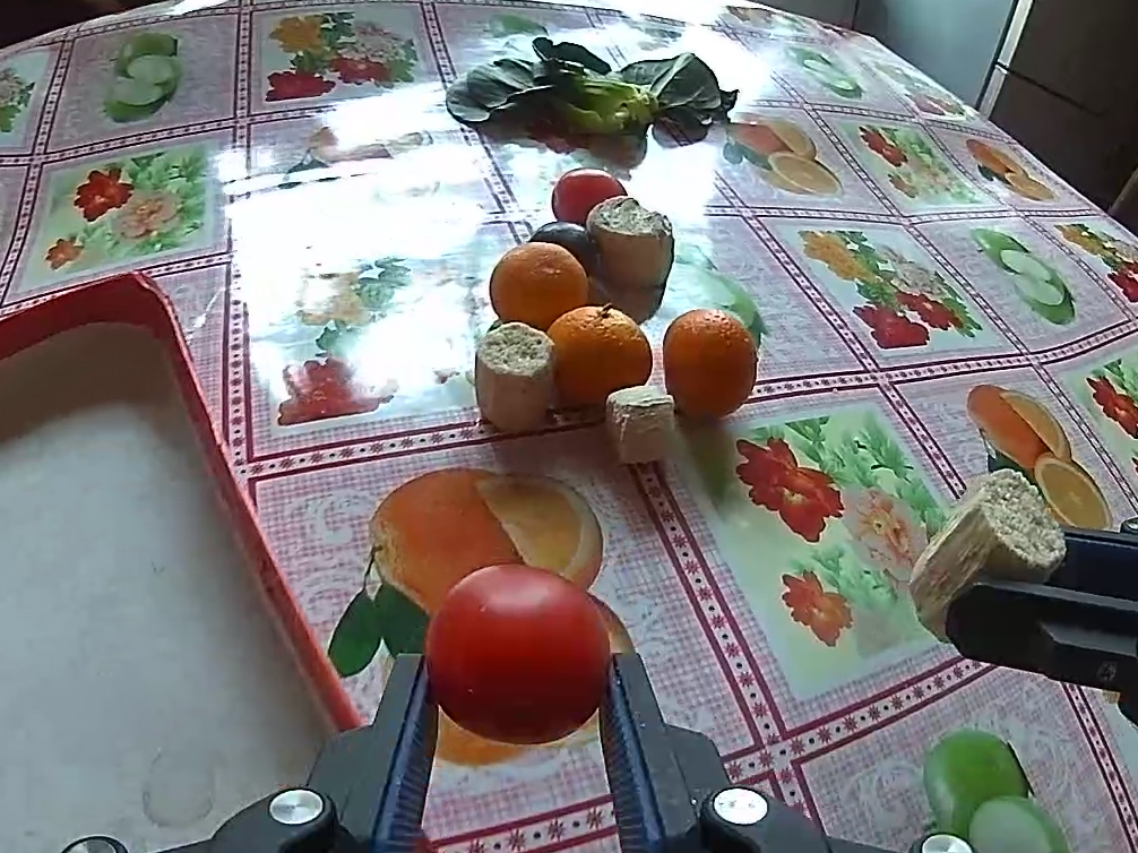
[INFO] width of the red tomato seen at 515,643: 3 cm
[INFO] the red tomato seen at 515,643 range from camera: 11 cm
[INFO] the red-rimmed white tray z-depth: 16 cm
